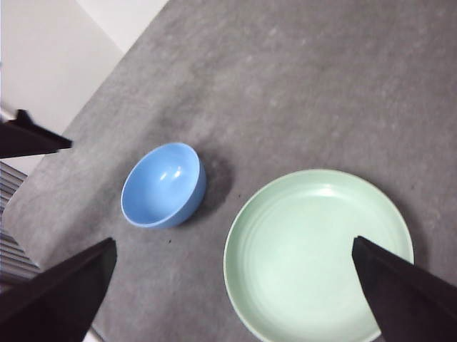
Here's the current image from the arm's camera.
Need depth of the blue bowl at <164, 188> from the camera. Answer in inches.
20.4 in
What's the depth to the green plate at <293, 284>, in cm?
35.4 cm
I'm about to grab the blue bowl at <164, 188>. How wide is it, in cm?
13.0 cm
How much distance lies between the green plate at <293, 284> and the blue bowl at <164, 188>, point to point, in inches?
10.2 in
